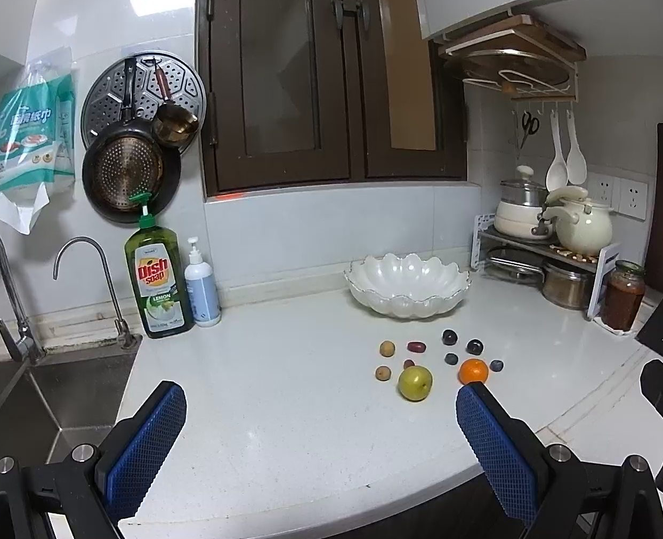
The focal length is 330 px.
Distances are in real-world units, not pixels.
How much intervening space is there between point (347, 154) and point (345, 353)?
51.7 centimetres

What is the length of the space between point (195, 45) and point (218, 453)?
30.77 inches

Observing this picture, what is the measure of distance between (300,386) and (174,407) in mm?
394

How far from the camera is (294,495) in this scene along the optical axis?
0.28 meters

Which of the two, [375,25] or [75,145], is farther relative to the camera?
[375,25]

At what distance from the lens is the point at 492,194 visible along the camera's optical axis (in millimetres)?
925

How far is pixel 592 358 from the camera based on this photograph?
453 millimetres

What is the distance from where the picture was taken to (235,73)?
2.176ft

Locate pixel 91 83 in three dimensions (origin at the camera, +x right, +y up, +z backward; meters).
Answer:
(-0.522, 0.425, -0.493)

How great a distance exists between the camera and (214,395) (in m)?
0.44

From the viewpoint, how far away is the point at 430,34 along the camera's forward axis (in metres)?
0.67

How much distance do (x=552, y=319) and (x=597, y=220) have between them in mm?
259

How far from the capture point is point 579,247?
608mm

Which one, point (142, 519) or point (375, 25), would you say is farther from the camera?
point (375, 25)

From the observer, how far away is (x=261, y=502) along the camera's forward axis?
0.892 feet

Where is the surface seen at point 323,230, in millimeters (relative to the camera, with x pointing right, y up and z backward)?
(-18, 95, -785)

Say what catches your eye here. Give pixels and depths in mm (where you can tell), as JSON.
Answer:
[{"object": "green apple", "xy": [414, 383], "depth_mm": 410}, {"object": "double sink", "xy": [4, 408]}, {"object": "white counter", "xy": [271, 408], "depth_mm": 418}, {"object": "empty white scalloped bowl", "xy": [407, 284], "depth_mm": 803}, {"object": "pump bottle", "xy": [201, 286], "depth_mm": 622}, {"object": "dish soap bottle", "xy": [159, 280], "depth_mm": 575}]

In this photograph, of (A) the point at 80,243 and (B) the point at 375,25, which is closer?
(A) the point at 80,243
